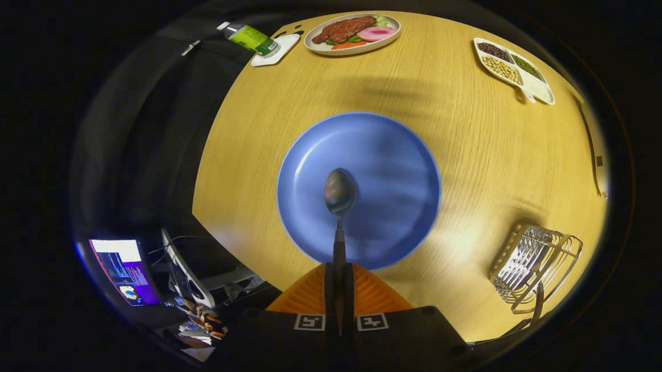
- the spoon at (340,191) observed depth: 20.9 centimetres
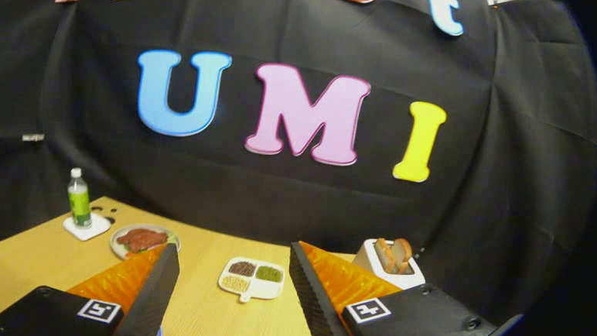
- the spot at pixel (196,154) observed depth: 77.6 centimetres
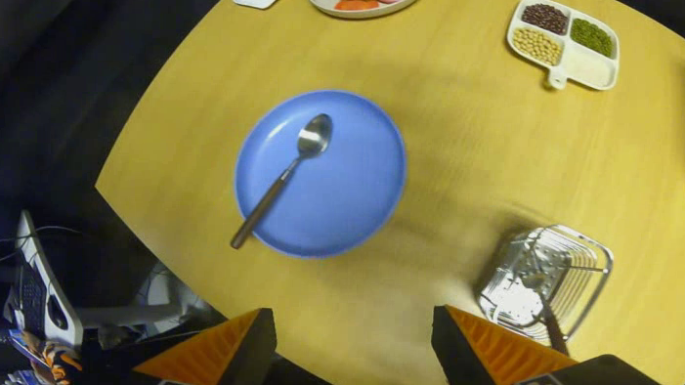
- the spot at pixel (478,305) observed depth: 28.4 centimetres
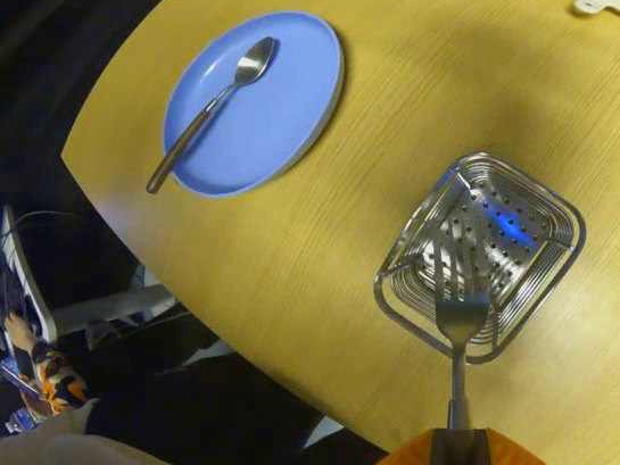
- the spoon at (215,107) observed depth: 37.0 centimetres
